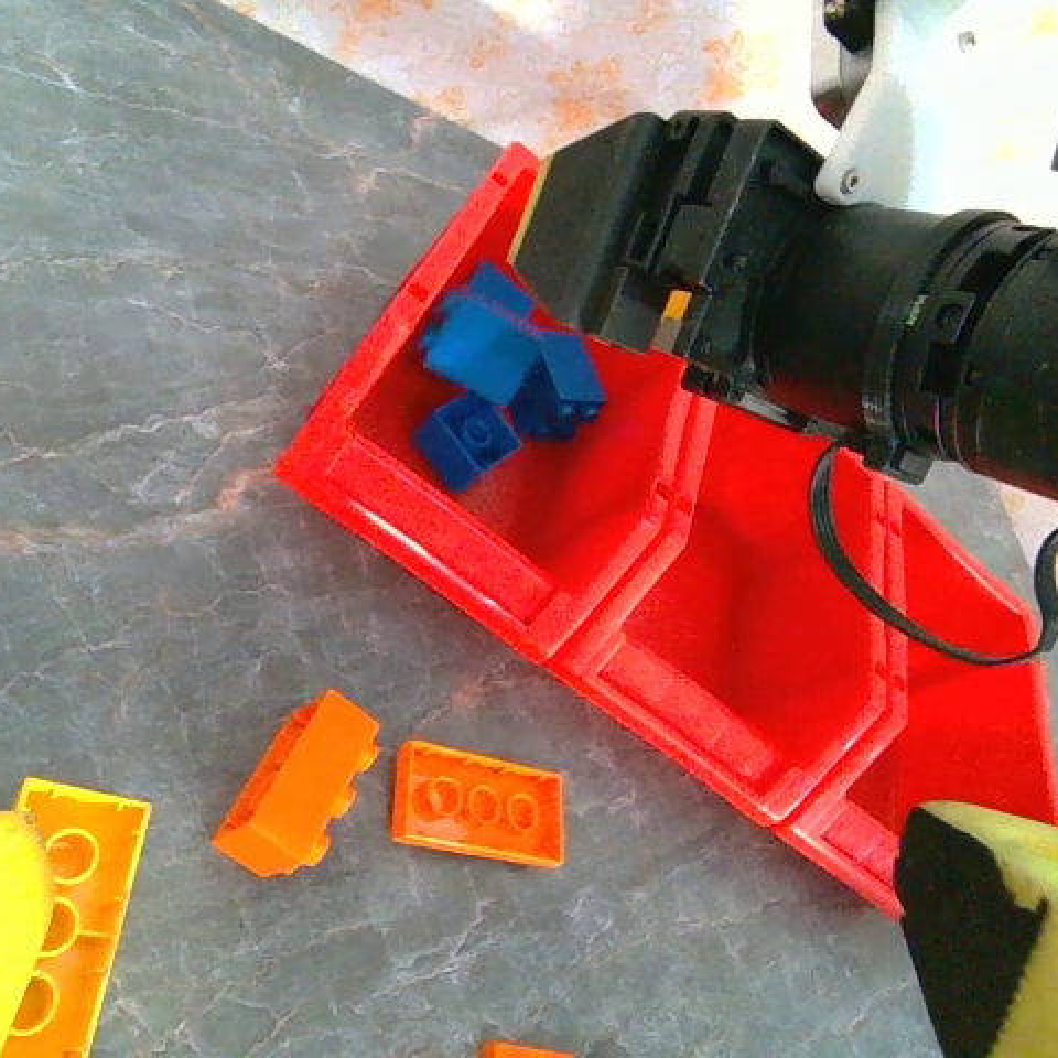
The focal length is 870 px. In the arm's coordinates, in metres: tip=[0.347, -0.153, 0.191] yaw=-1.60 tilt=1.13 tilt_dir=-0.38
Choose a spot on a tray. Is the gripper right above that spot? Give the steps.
Tray: at (424, 508)
Where the gripper would land: (90, 970)
Error right in the picture ≈ 0.075 m
Error up in the picture ≈ 0.145 m
Picture right, in the arm's axes = (cos(yaw), sin(yaw)) = (cos(-1.60), sin(-1.60)) = (-0.029, -1.000)
Picture up, in the arm's axes = (-sin(yaw), cos(yaw)) = (1.000, -0.029)
Move = error right * picture right + error up * picture up = 0.075 * (-0.029, -1.000) + 0.145 * (1.000, -0.029) = (0.143, -0.079) m
New position = tip + move = (0.347, -0.153) + (0.143, -0.079) = (0.490, -0.232) m
Distance to move = sqrt(0.143^2 + (-0.079)^2) = 0.163 m
Lined up (within 0.02 m)? 0.163 >= 0.02, so no
